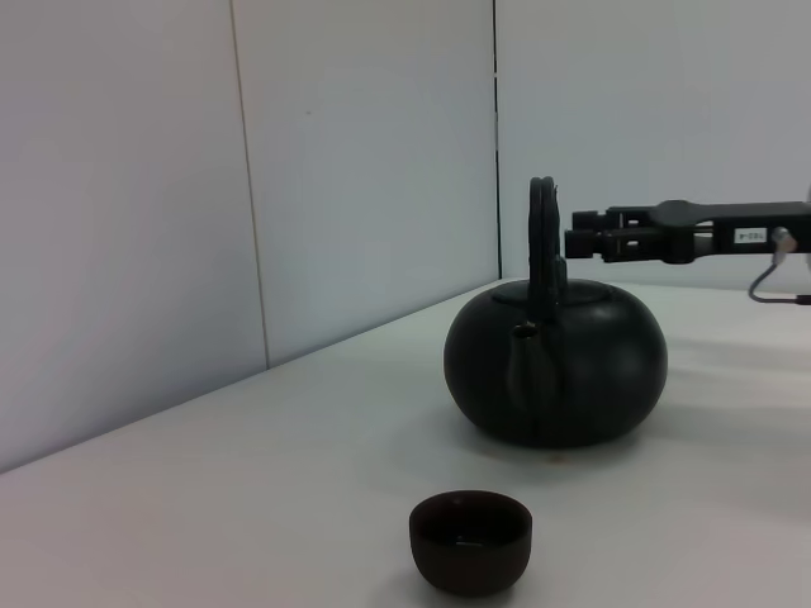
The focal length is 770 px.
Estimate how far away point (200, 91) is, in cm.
58.7
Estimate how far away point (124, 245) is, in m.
0.550
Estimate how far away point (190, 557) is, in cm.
36.9
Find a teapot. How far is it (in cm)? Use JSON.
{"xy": [555, 360], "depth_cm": 41.9}
